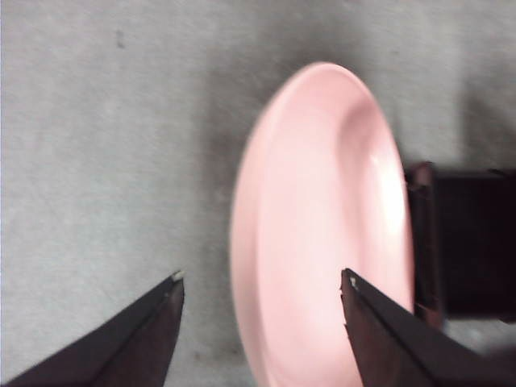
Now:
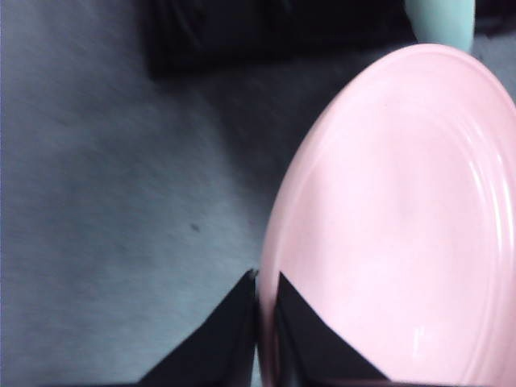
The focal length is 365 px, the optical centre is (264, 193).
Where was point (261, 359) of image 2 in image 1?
on the gripper
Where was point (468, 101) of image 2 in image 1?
out of view
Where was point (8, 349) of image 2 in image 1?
out of view
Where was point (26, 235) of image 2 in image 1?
out of view
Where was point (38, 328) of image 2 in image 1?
out of view
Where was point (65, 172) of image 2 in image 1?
out of view
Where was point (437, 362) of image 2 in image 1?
out of view
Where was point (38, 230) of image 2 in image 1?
out of view
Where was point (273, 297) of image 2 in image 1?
on the gripper
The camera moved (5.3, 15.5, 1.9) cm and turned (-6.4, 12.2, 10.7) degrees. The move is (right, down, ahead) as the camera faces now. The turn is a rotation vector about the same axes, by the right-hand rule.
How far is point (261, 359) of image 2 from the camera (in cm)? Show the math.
Same point in image 1: it moves with the camera, so can't triangulate
Depth by eye ≈ 10.0 cm
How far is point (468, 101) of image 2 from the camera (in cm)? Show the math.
Same point in image 1: out of view, so can't triangulate
Depth by eye ≈ 18.3 cm
